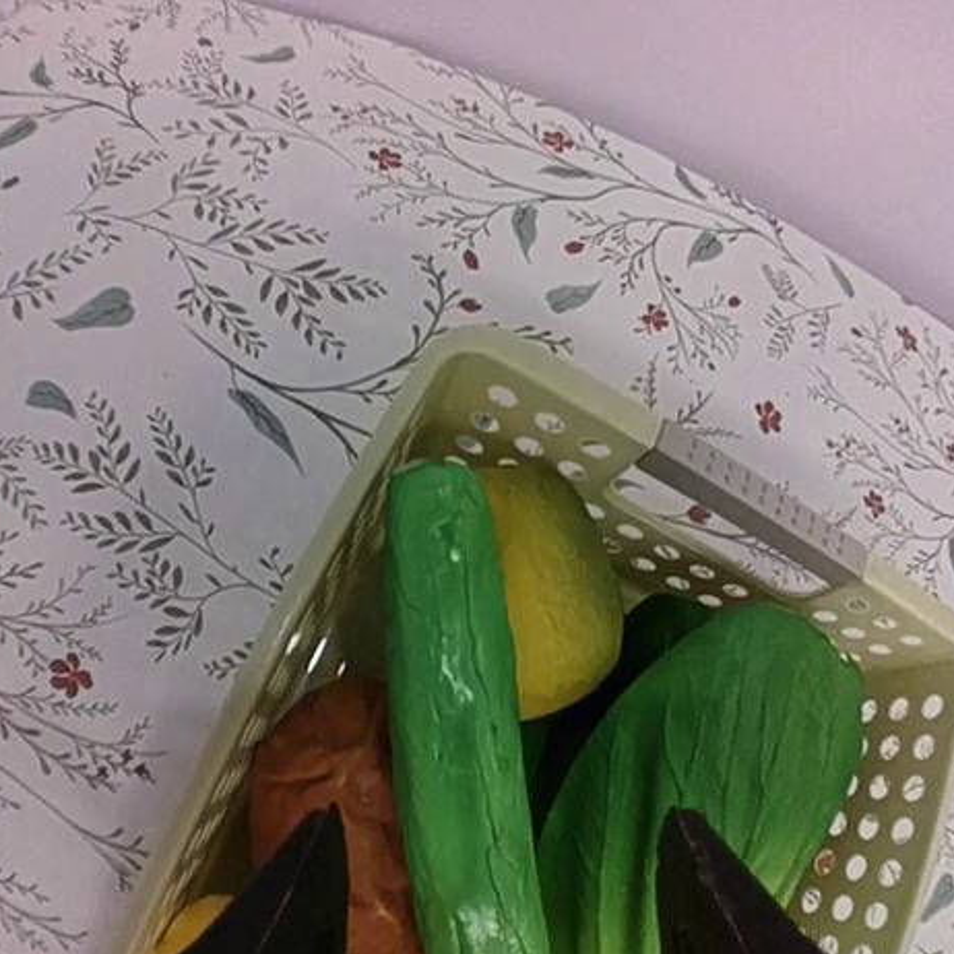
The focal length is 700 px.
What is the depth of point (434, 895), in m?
0.135
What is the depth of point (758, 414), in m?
0.313
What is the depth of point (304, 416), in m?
0.246
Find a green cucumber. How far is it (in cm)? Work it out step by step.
Location: (459, 779)
Edges: (393, 738), (517, 723)
Size in the image = √((517 − 393)² + (738 − 723)²) = 125 px
Physical size ≈ 2.7 cm
Distance = focal length × physical size ÷ size in the image = 700 × 2.7 ÷ 125 = 15.1 cm
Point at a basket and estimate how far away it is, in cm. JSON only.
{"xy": [488, 397], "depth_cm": 19.3}
